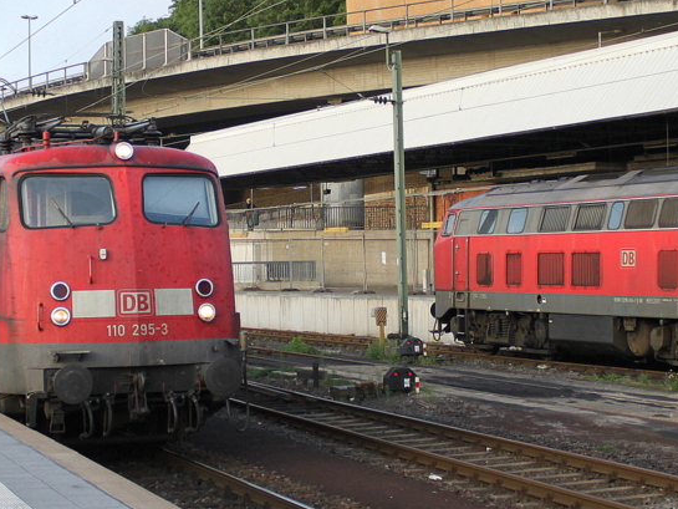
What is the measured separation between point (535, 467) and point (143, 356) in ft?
14.3

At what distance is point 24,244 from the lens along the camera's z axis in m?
10.6

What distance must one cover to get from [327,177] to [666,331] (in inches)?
851

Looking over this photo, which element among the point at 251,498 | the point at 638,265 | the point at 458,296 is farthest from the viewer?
the point at 458,296

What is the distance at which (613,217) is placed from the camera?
807 inches

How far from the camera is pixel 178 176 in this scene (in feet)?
37.3

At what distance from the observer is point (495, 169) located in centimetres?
3514

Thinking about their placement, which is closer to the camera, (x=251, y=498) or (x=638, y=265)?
(x=251, y=498)

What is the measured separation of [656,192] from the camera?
1976cm

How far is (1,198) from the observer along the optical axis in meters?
10.9

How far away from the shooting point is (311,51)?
4669 centimetres

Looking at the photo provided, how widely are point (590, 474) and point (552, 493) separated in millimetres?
1163

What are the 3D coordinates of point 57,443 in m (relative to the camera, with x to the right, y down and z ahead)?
(-2.75, 1.85, 10.13)

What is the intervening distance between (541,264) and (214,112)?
111 ft

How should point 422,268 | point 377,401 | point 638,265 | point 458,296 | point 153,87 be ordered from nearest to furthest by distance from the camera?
point 377,401 → point 638,265 → point 458,296 → point 422,268 → point 153,87

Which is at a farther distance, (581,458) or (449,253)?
(449,253)

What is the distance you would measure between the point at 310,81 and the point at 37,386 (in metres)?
39.8

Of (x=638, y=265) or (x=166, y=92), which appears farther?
(x=166, y=92)

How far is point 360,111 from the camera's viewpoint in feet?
105

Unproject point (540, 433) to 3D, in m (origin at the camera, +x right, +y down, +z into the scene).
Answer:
(2.59, 2.31, 13.57)

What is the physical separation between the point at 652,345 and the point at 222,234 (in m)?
11.7

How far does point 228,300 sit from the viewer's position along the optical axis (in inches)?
444

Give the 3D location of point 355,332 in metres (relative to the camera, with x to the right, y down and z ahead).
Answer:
(0.47, 2.33, 31.13)
